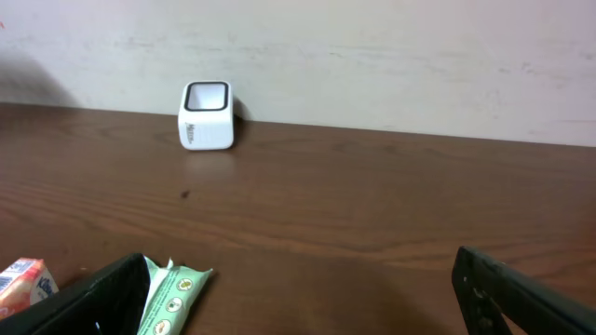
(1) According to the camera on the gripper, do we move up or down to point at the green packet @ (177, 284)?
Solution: down
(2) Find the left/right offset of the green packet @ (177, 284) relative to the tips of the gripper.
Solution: 99mm left
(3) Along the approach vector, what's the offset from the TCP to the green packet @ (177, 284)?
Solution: approx. 114mm
